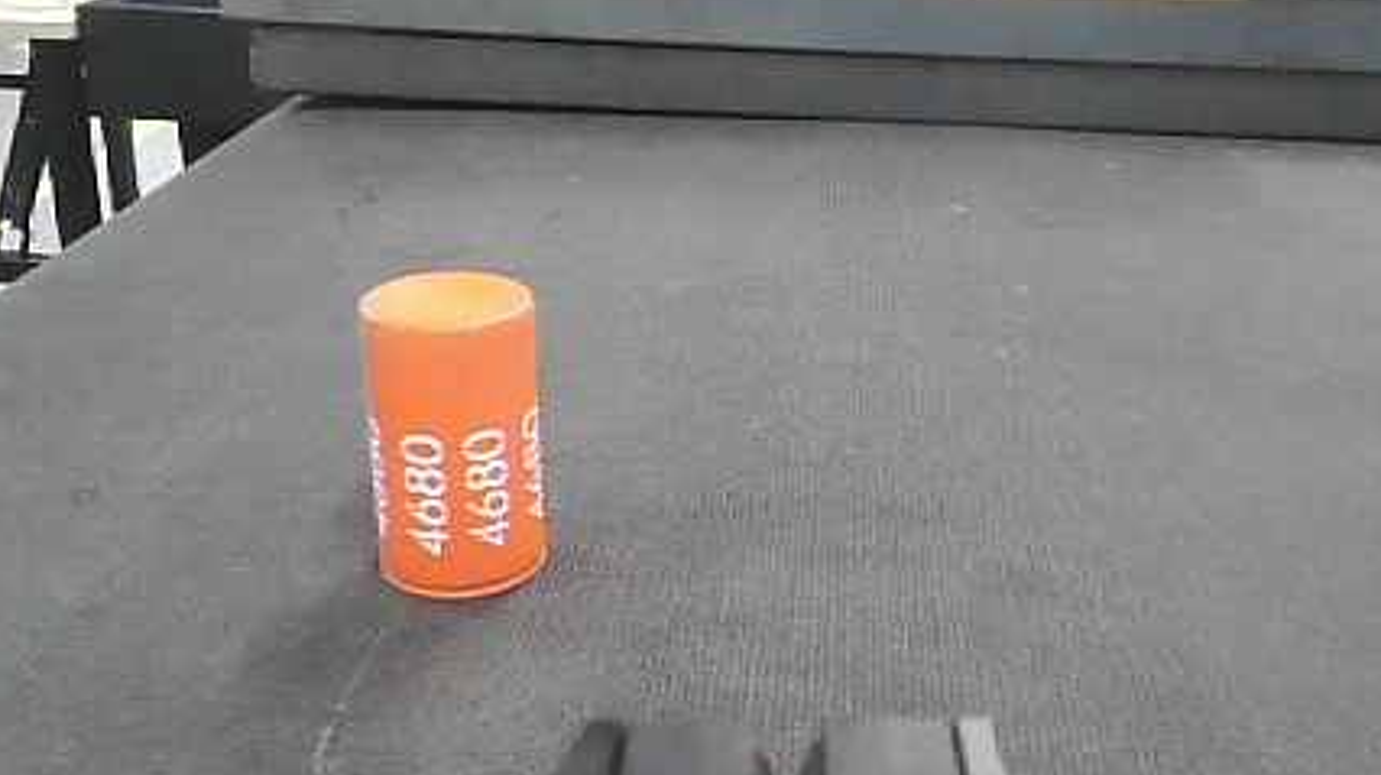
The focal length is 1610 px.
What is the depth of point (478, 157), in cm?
86.2
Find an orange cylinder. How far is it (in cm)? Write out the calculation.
Position in the image: (452, 377)
Endpoints: (445, 272), (466, 599)
Apparent size = sqrt((466 - 445)^2 + (599 - 272)^2) = 328 px
Actual size: about 8.9 cm
Distance = focal length * actual size / apparent size = 1610 * 8.9 / 328 = 43.7 cm
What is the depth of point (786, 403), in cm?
56.6
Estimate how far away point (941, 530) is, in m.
0.483
